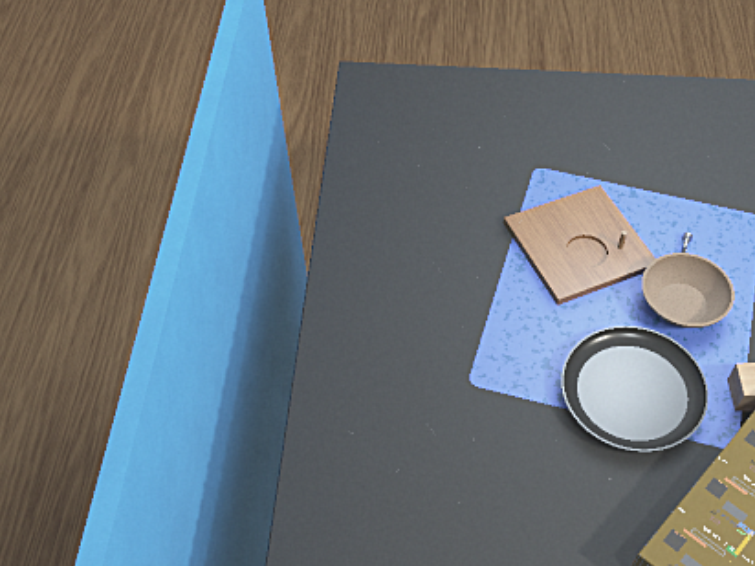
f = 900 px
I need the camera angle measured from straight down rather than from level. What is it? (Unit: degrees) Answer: Roughly 38 deg.
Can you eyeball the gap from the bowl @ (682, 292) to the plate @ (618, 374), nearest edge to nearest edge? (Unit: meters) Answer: Roughly 0.014 m.
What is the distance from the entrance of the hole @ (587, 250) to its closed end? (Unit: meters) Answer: Roughly 0.006 m.
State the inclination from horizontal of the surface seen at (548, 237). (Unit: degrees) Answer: Roughly 0 deg.
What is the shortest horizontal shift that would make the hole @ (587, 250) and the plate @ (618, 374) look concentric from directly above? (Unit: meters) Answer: Roughly 0.182 m.
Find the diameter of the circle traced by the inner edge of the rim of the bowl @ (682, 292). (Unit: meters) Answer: Roughly 0.092 m.
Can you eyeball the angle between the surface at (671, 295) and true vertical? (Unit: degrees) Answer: Roughly 89 deg.
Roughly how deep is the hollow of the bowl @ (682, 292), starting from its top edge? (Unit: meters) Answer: Roughly 0.026 m.
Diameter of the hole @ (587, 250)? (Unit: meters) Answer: Roughly 0.047 m.
